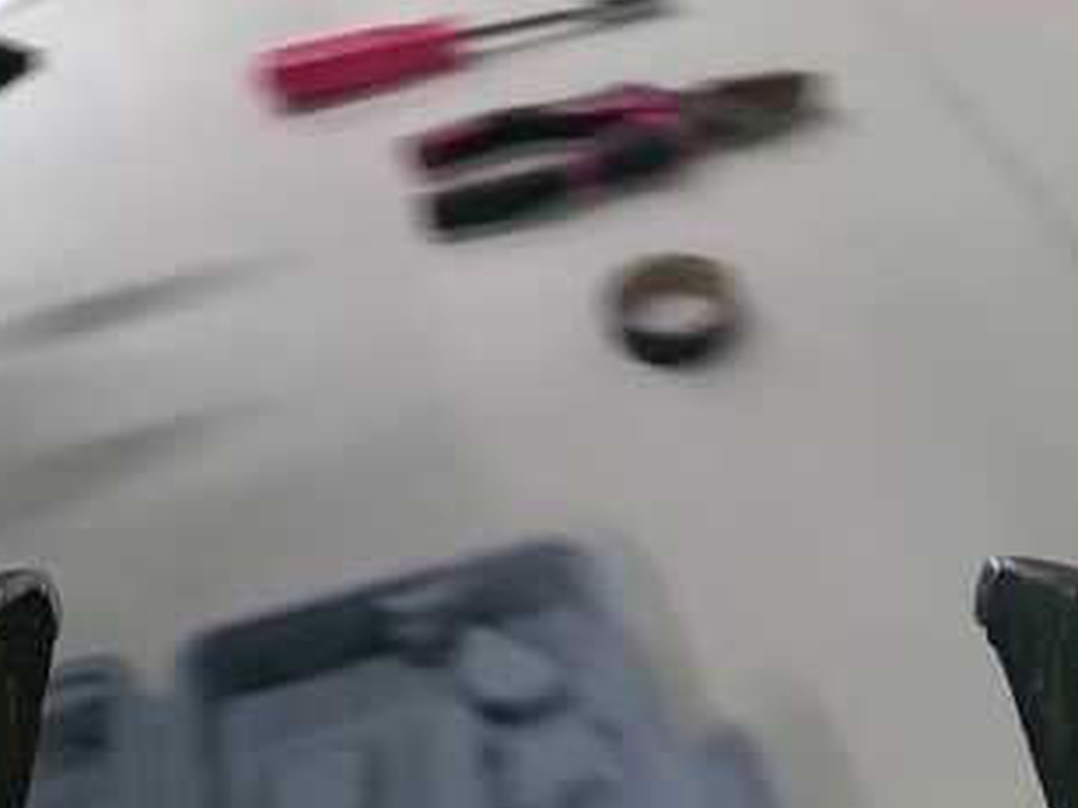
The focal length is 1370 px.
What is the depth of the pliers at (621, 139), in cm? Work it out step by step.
Real span ≈ 14.8 cm
Opposite edges: (435, 186), (818, 90)
Span in the image = √((818 − 435)² + (186 − 90)²) = 395 px
Distance = focal length × real span ÷ span in the image = 1370 × 14.8 ÷ 395 = 51.3 cm
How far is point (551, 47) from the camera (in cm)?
58.6
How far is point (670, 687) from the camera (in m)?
0.364
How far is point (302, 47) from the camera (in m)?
0.591
